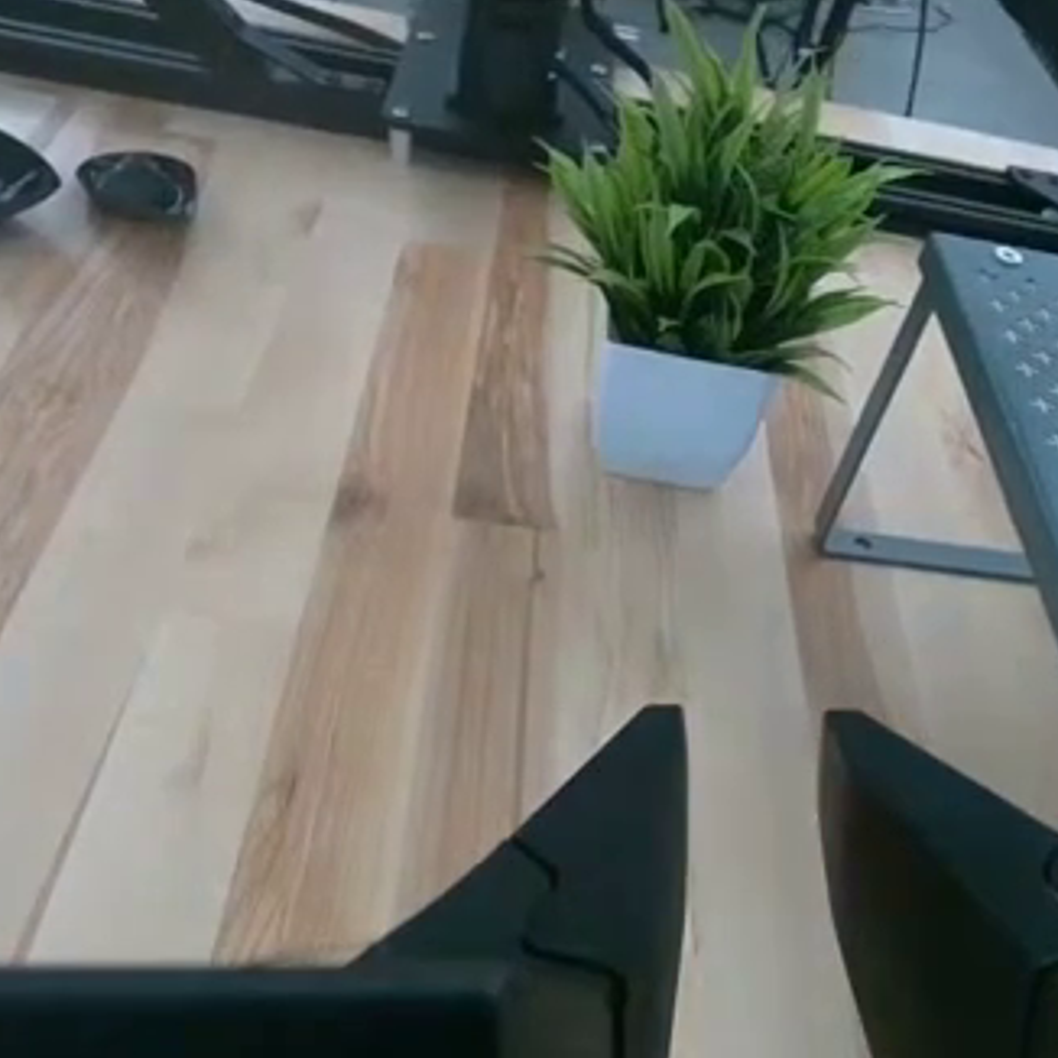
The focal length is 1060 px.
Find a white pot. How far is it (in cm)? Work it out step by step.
Location: (676, 404)
Edges: (599, 405), (755, 436)
Apparent size = sqrt((755 - 599)**2 + (436 - 405)**2) = 159 px
Real size ~ 6.2 cm
Depth = focal length * real size / apparent size = 1060 * 6.2 / 159 = 41.3 cm
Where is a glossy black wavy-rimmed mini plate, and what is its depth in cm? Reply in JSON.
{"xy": [137, 180], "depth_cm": 50.5}
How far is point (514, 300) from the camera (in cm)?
51.5
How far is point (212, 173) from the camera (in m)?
0.54
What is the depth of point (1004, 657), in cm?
41.0
